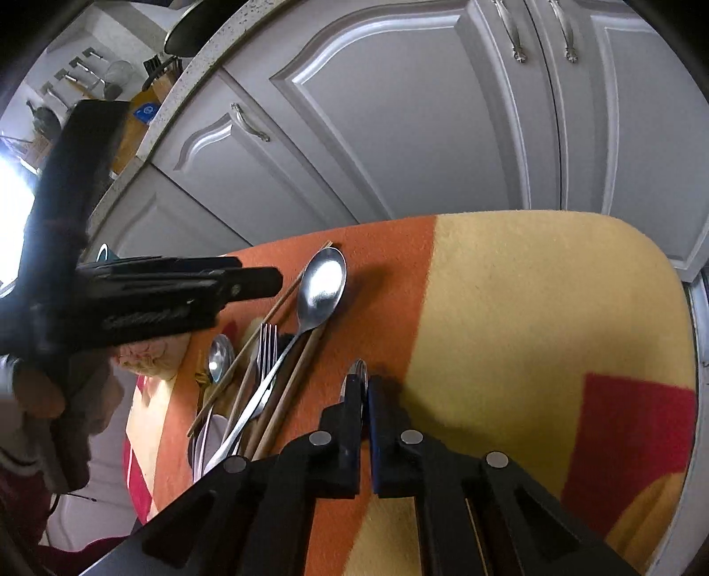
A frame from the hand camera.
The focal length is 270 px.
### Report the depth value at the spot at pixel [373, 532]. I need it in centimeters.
The depth is 9.7 cm.

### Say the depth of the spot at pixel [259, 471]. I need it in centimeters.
Estimated at 6.8 cm.

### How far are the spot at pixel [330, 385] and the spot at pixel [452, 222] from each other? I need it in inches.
I'd say 4.7 in.

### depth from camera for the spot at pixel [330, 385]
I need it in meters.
Roughly 0.147 m.

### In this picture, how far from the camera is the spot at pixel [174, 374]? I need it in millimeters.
The camera is 257 mm from the spot at pixel [174, 374].

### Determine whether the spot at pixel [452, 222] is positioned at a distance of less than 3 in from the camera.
No.

